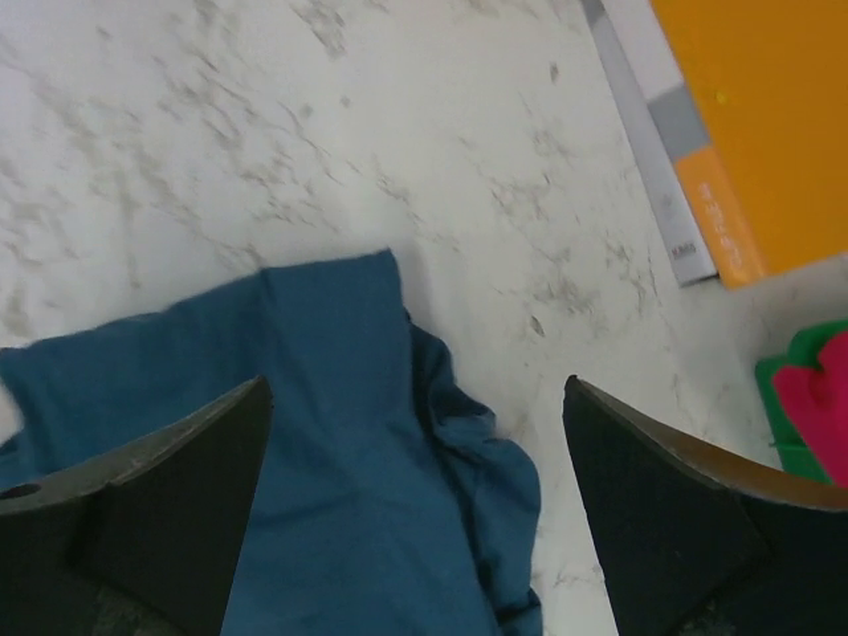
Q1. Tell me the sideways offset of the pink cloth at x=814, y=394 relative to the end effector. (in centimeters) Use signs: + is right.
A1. 17.9

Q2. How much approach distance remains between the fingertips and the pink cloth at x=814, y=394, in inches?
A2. 1.7

